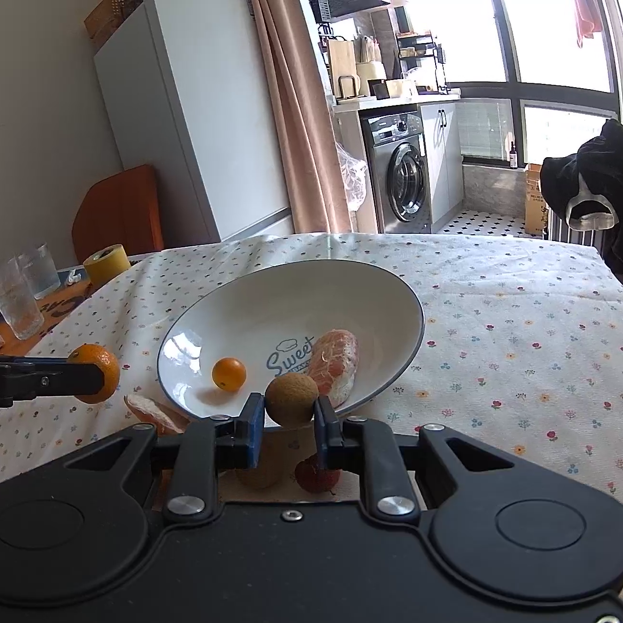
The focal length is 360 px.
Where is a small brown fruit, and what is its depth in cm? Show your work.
Position in the image: (292, 399)
Edge pixels: (282, 426), (297, 373)
Apparent size = √((297 − 282)² + (426 − 373)²) = 55 px
True size ≈ 2.2 cm
Depth = focal length × true size ÷ apparent size = 360 × 2.2 ÷ 55 = 14.4 cm
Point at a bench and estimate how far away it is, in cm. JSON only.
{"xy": [521, 345], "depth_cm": 24.1}
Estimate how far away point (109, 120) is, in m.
1.145
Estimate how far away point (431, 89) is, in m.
2.006
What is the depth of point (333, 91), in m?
1.428
